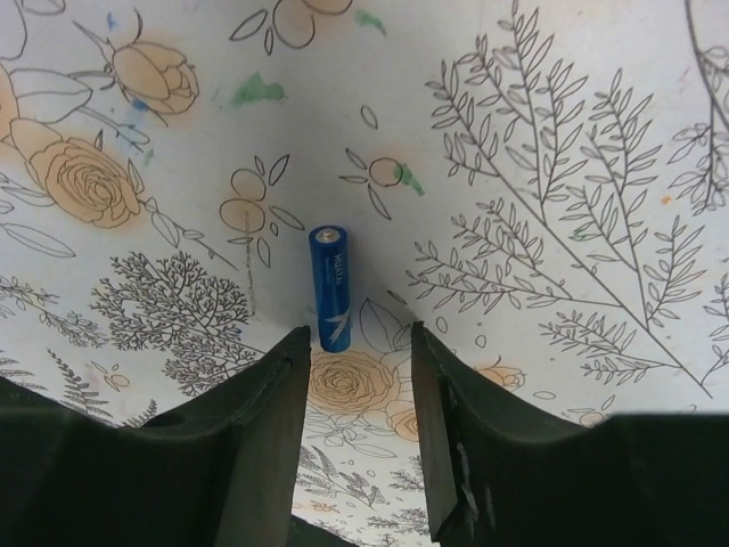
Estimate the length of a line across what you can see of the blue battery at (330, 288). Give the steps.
Actual size: about 1.0 cm
Edges: (315, 290), (349, 287)
Apparent size = sqrt((349 - 315)^2 + (290 - 287)^2) = 34 px
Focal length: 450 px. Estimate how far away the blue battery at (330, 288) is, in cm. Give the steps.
Depth = focal length * actual size / apparent size = 450 * 1.0 / 34 = 13.2 cm
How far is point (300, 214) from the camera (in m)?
0.123
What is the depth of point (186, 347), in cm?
16.2
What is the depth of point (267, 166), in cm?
11.5
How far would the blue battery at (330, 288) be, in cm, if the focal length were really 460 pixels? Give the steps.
Depth = focal length * actual size / apparent size = 460 * 1.0 / 34 = 13.5 cm
